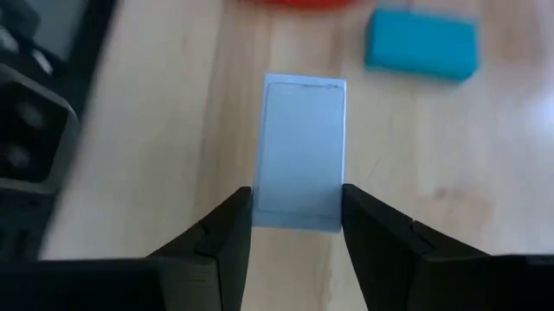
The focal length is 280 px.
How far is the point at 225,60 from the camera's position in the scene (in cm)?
16.9

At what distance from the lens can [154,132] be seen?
0.155 meters

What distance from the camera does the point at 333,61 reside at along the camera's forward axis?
0.565ft

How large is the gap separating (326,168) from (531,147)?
5.70 inches

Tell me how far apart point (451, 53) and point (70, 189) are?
22.1 centimetres

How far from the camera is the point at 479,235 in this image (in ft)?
0.496

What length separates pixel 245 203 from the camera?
0.292 feet

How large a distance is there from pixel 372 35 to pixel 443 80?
54mm

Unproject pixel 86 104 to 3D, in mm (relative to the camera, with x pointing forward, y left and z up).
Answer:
(157, 106, 28)

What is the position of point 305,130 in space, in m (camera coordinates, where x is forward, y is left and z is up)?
(0.108, -0.011, 0.009)

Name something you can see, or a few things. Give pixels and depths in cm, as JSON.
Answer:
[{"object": "flat pale grey-white rectangular block", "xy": [301, 151], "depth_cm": 10.7}]

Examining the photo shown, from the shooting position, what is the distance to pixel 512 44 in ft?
0.600

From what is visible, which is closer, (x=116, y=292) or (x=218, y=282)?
(x=116, y=292)

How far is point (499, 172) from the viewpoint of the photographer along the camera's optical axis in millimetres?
161

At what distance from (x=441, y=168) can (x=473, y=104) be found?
0.048 m

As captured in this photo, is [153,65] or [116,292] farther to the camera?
[153,65]

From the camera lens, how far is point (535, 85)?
176 millimetres

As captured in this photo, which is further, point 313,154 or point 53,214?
point 53,214
